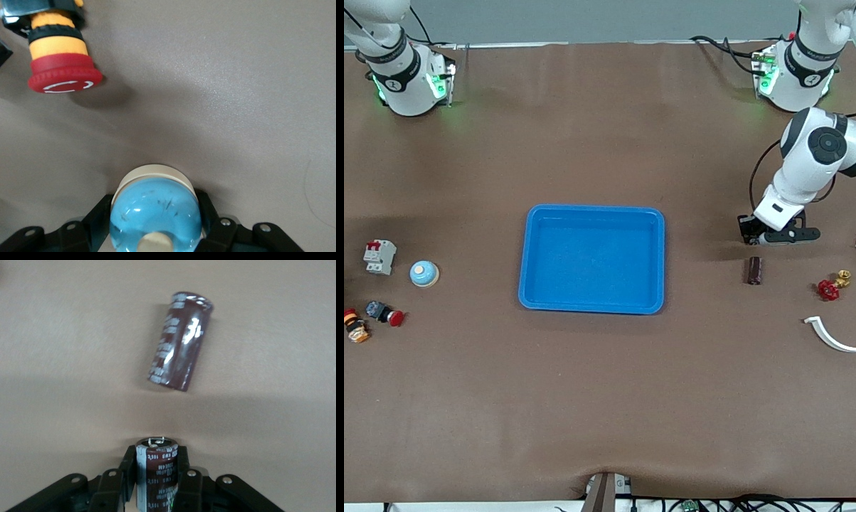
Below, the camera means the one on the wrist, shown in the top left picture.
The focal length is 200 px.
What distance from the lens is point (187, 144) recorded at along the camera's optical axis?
142 mm

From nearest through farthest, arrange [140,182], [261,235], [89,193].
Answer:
[261,235] < [140,182] < [89,193]

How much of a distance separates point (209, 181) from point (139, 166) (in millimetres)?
52

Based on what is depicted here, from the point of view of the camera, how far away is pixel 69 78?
0.103 metres

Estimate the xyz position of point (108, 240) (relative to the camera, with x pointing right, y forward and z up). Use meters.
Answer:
(-0.046, 0.152, -0.086)

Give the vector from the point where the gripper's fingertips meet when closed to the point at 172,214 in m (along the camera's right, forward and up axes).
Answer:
(0.013, -0.049, 0.010)

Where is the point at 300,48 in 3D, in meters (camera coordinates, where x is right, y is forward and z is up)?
(0.087, 0.133, 0.052)

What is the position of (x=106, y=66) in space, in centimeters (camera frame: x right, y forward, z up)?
(-4.1, 13.2, 4.0)

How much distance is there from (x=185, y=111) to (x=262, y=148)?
0.199 ft

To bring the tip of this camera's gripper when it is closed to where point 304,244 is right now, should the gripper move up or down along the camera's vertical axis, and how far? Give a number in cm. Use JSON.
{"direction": "down", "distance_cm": 3.2}

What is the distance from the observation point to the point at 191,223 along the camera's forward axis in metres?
0.119

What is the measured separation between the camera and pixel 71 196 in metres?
0.146

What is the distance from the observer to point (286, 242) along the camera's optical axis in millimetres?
93

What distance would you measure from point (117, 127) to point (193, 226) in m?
0.079

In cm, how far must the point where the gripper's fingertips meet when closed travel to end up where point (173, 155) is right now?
4.7

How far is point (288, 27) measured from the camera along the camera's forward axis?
5.15 inches

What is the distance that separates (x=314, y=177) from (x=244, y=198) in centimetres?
5.3

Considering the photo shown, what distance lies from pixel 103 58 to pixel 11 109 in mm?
71

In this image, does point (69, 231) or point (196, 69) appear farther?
point (196, 69)

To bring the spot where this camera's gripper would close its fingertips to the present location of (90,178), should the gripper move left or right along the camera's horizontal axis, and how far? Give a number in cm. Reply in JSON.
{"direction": "left", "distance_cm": 4.5}

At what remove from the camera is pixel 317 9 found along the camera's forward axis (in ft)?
0.425

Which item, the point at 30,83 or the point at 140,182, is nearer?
the point at 30,83

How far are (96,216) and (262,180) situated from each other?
116mm

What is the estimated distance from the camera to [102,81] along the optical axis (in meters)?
0.134

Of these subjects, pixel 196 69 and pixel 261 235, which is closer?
pixel 261 235

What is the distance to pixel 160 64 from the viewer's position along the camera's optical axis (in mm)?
133

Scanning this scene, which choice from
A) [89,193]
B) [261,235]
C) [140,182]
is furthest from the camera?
[89,193]
